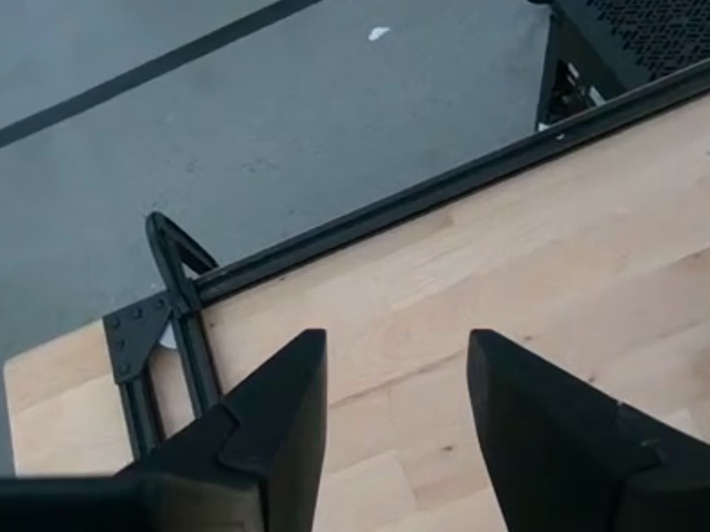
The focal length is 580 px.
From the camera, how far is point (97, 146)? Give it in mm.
1721 millimetres or so.
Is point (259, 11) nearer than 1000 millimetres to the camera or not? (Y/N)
N
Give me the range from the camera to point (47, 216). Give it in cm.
The depth is 167.6 centimetres.
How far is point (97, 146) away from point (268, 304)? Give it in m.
~1.474 metres
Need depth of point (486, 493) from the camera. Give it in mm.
About 404 millimetres from the camera.
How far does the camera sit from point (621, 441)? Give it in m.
About 0.065 metres from the camera.
